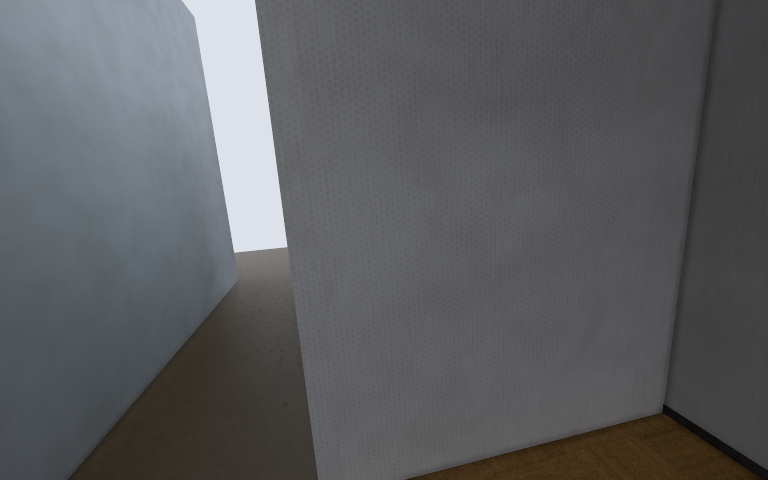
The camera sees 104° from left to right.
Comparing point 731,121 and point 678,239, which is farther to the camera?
point 678,239

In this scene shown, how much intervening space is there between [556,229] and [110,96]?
329.1cm

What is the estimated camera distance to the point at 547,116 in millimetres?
1343

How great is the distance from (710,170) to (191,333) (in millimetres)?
4335

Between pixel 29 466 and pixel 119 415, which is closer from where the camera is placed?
pixel 29 466

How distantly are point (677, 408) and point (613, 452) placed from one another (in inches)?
21.05

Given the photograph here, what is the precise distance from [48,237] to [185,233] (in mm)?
1704

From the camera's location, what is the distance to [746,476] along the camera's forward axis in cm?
144.4

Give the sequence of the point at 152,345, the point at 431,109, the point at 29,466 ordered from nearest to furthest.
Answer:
1. the point at 431,109
2. the point at 29,466
3. the point at 152,345

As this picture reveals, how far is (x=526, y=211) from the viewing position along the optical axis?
4.614ft

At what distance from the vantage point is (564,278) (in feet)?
4.981

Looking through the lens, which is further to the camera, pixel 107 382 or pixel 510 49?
pixel 107 382

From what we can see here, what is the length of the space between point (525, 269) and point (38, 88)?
288.6 centimetres

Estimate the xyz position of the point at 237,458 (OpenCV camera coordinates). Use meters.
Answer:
(-0.840, 1.252, 1.726)

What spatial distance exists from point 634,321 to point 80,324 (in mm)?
3264

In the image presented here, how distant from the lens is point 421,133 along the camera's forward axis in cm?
124.2

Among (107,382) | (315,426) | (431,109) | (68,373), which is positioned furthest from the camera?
(107,382)

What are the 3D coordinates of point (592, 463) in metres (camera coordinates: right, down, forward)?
(1.078, 1.156, 1.557)

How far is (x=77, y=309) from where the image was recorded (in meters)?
1.848

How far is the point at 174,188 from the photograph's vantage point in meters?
3.234

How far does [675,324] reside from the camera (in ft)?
5.662

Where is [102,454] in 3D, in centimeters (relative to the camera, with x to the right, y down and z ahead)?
(-169.6, 129.3, 181.5)

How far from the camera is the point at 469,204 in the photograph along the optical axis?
1.342 m
